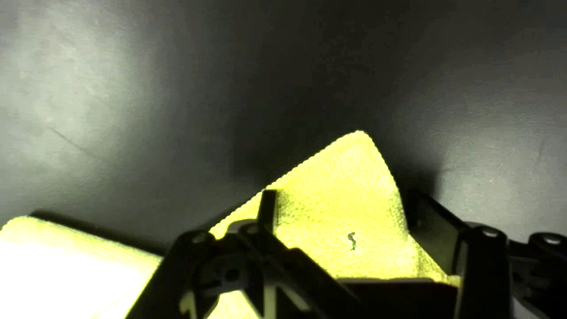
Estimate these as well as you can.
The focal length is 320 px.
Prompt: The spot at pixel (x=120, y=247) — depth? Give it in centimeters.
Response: It's about 17.0 cm away.

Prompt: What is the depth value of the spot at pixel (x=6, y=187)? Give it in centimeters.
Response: 17.1 cm, roughly.

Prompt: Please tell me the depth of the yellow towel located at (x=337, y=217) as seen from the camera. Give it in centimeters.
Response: Estimated at 15.4 cm.

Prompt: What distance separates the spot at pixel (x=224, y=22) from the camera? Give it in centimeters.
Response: Estimated at 14.7 cm.

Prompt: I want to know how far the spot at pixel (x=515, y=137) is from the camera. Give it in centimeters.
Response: Roughly 15.4 cm from the viewpoint.

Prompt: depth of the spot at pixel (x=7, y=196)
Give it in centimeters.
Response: Estimated at 17.3 cm.

